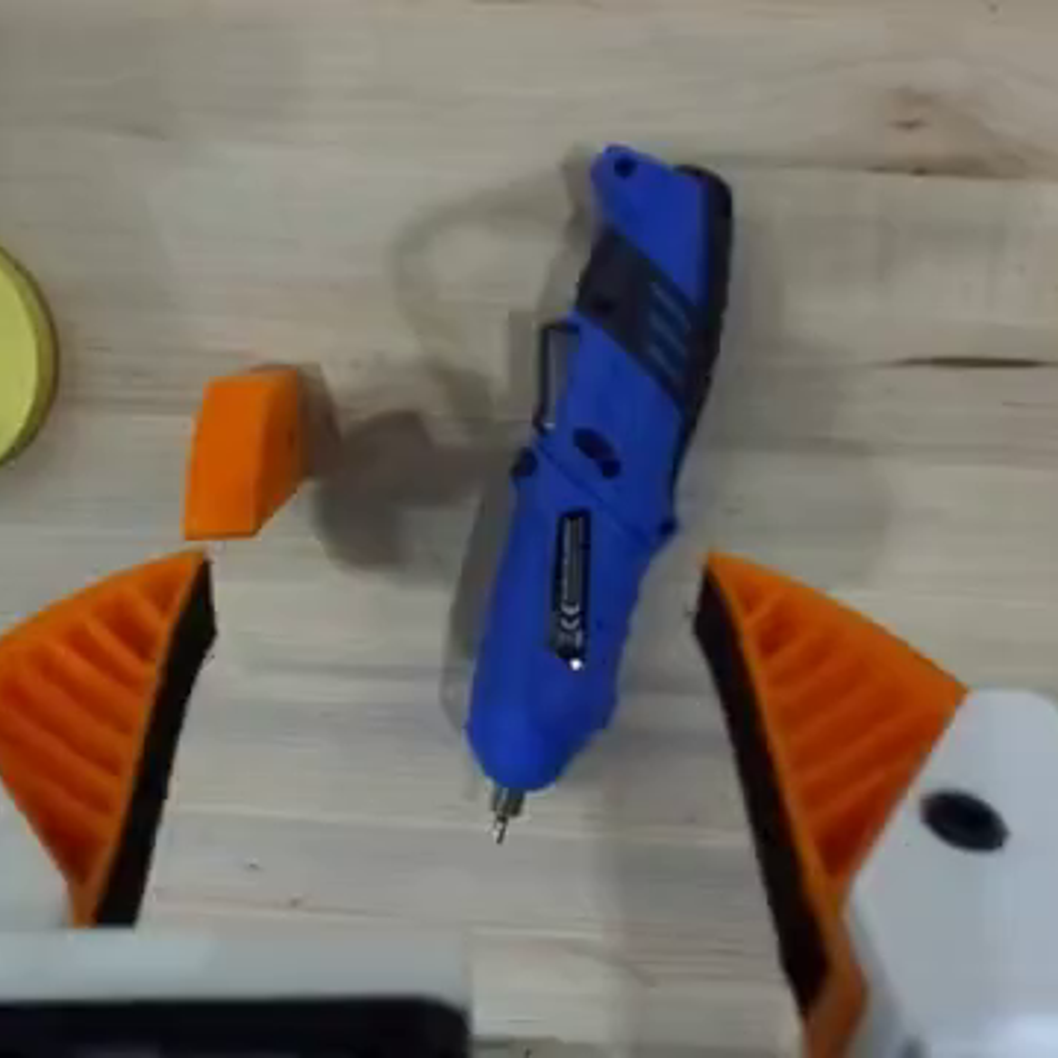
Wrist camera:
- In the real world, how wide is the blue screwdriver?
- The blue screwdriver is approximately 5.2 cm in width.
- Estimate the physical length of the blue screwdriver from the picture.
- The length of the blue screwdriver is about 22.1 cm.
